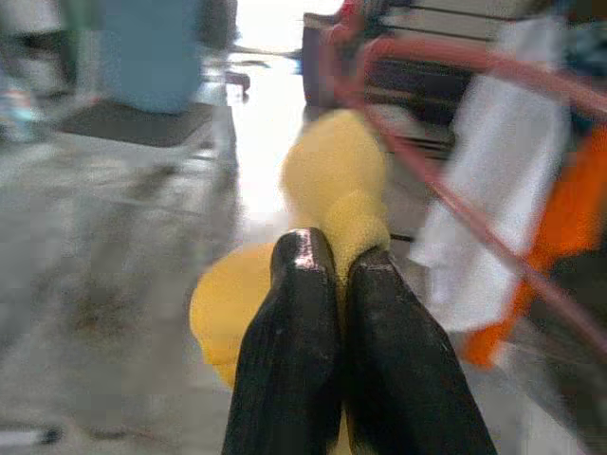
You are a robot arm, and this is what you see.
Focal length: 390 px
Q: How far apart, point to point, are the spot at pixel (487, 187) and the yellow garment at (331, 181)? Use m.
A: I get 0.663m.
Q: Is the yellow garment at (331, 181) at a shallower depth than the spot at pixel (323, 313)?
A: Nope
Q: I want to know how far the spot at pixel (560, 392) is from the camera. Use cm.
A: It's 92.9cm away.
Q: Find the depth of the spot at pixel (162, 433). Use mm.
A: Around 807mm.
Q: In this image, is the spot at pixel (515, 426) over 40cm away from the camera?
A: Yep
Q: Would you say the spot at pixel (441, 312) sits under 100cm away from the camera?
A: Yep
